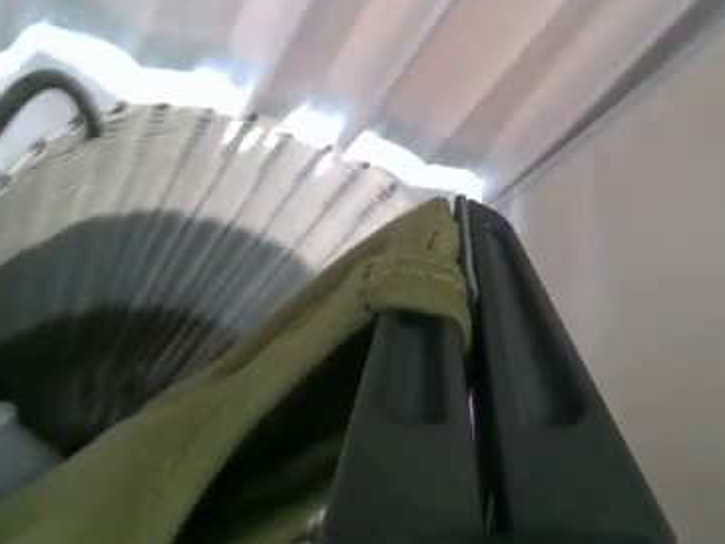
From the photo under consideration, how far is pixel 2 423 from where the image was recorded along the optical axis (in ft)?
1.225

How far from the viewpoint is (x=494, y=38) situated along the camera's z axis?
43.55 inches

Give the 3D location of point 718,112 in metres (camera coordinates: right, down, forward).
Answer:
(0.502, -0.225, 0.869)

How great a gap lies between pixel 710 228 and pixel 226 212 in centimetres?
63.3

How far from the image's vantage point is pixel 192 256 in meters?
0.705

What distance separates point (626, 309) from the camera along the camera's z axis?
92.1 centimetres

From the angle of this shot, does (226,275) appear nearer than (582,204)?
Yes

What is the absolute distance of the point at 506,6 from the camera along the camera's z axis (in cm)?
105.3

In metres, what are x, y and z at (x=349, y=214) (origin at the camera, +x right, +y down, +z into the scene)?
(-0.012, -0.060, 0.664)

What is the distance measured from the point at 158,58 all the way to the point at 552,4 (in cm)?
67.9

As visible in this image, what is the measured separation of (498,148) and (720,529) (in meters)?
0.819

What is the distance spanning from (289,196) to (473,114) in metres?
0.714

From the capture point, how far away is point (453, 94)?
3.970 feet

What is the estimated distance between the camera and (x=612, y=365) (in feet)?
3.019

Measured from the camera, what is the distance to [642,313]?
2.947 ft

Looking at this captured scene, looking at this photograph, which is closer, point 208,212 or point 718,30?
point 208,212

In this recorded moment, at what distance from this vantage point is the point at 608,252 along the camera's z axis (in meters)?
0.972

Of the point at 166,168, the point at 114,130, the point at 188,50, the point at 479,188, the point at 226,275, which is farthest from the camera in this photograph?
the point at 479,188

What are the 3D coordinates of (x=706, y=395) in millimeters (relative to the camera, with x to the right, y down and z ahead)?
(436, 156, 796)

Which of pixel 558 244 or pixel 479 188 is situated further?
pixel 479 188

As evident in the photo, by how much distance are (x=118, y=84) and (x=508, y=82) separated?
27.62 inches

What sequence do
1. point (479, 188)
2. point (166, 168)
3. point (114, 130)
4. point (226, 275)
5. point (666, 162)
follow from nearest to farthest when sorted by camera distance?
point (114, 130) → point (166, 168) → point (226, 275) → point (666, 162) → point (479, 188)

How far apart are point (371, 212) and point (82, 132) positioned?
282 millimetres
